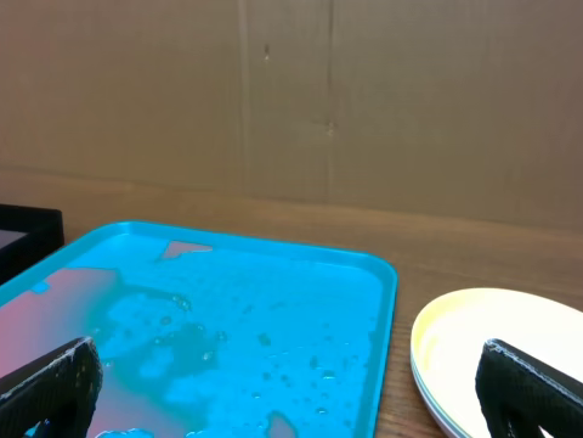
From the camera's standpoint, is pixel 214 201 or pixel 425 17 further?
pixel 214 201

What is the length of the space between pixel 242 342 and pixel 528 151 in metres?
0.446

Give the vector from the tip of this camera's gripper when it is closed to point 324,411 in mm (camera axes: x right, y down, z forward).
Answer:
(26, 108, 196)

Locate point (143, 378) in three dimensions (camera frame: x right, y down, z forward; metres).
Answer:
(-0.122, 0.132, 0.322)

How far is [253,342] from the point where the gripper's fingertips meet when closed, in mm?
278

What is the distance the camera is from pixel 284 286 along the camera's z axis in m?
0.439

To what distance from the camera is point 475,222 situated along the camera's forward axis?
22.71 inches

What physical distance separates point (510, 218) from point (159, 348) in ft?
1.627

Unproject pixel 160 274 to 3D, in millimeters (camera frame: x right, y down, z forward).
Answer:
(-155, 65, 465)

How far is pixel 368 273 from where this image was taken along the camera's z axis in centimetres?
45.8

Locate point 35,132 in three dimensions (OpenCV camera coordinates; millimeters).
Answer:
(-534, -182, 810)

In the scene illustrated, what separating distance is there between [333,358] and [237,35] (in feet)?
1.597

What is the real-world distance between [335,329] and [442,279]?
15.5 centimetres

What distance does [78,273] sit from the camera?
471 millimetres

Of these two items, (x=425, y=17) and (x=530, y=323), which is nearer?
(x=530, y=323)

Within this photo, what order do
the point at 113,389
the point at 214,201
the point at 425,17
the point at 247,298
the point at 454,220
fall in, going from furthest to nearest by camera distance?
the point at 214,201
the point at 454,220
the point at 425,17
the point at 247,298
the point at 113,389

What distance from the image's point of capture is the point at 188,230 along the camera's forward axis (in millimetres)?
541

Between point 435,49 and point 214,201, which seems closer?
point 435,49

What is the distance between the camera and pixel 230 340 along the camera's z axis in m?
0.363

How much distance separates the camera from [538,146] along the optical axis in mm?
519

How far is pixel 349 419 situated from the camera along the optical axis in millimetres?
285

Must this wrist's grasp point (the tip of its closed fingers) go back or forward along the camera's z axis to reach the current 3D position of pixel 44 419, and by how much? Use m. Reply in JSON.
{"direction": "back", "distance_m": 0.019}

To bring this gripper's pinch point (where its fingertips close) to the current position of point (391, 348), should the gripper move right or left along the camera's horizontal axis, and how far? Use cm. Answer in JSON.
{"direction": "right", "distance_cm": 9.1}

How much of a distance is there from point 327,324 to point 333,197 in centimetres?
29.9

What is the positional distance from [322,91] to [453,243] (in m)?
0.285

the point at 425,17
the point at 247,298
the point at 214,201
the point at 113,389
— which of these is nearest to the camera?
the point at 113,389

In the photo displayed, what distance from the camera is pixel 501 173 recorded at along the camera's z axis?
0.547 meters
